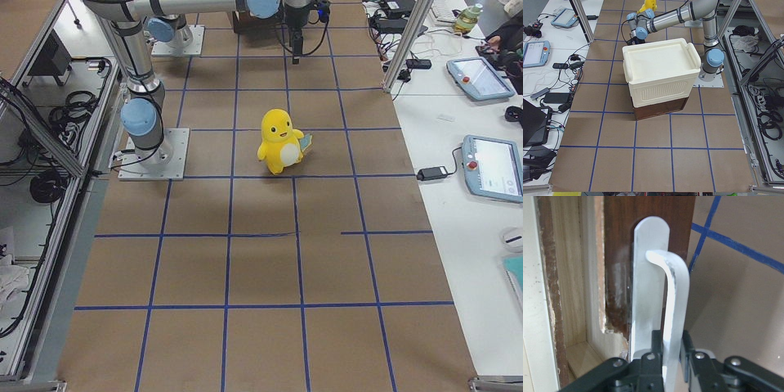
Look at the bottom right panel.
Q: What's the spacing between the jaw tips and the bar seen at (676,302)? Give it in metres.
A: 0.050
